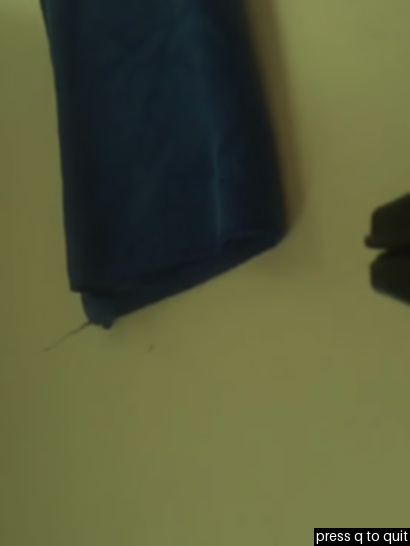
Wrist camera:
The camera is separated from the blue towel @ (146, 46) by 15.6 inches.
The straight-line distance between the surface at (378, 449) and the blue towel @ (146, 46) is 9.3 inches.
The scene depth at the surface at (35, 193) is 20.3 inches.
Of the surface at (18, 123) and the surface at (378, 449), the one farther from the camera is the surface at (18, 123).
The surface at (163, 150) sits 15.2 inches from the camera.
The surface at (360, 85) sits 12.2 inches from the camera.
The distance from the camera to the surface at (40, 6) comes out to 20.2 inches.
